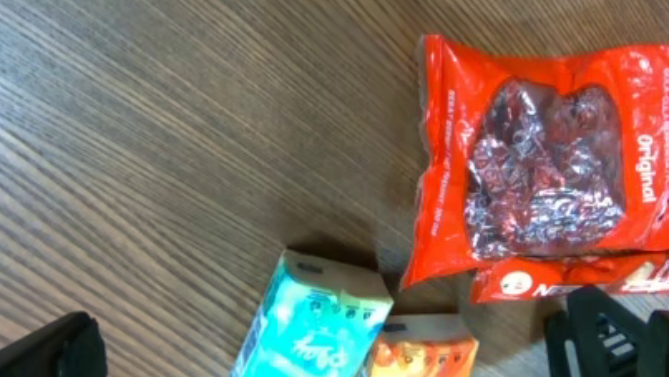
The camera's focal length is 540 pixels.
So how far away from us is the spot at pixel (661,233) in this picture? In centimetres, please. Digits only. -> 25.9
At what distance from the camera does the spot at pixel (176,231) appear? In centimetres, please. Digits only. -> 23.8
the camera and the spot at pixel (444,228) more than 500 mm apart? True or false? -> false
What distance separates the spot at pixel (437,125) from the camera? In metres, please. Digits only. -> 0.206
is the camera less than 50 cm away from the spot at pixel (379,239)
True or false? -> true
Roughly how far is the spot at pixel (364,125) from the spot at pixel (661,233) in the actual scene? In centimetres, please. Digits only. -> 16.1
